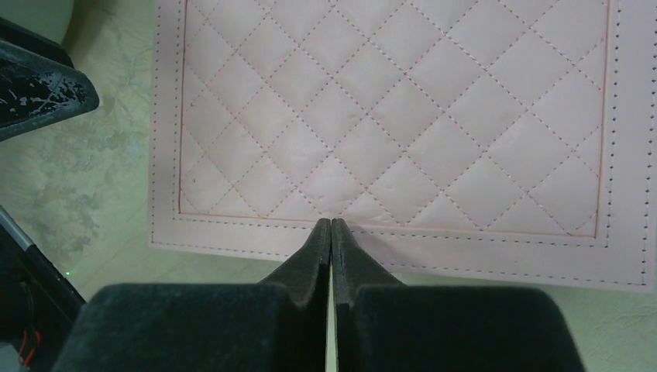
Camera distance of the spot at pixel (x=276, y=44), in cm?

16.0 centimetres

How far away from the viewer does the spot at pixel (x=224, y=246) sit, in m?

0.167 metres

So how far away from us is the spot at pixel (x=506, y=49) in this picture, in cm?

13.9 centimetres

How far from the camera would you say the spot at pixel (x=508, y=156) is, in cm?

13.8 centimetres

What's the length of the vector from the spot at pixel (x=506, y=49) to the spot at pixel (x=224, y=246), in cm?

15.6 centimetres

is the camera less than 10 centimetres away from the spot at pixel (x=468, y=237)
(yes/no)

No

